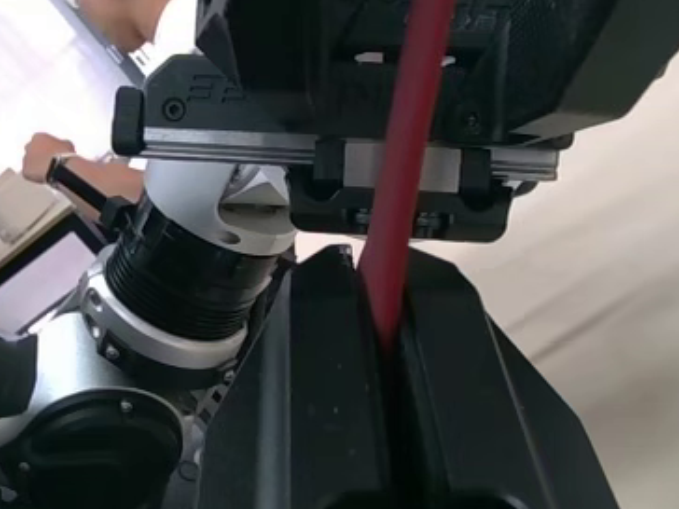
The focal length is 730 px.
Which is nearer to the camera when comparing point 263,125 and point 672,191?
point 263,125

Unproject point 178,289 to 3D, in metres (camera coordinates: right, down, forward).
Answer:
(-0.056, 0.012, 0.253)

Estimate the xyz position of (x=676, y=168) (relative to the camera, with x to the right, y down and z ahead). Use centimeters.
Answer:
(14.7, -3.8, 32.9)

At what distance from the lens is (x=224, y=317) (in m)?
0.265

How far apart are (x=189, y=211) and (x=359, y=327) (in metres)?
0.171

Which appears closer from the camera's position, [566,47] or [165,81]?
[566,47]

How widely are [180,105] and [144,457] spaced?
186 mm

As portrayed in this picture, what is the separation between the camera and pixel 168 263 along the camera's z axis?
247 mm

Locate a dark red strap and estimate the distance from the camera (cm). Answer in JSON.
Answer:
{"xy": [429, 27], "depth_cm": 6.9}

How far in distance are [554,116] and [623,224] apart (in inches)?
10.10

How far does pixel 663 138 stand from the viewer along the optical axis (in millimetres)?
353

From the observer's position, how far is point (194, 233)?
23.6 centimetres

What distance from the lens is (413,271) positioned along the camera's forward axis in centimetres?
7.7

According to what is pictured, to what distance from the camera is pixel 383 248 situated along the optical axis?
0.243 ft

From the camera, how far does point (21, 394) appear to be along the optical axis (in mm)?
268

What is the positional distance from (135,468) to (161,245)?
90mm

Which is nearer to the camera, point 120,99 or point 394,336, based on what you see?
point 394,336

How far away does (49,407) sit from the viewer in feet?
0.861
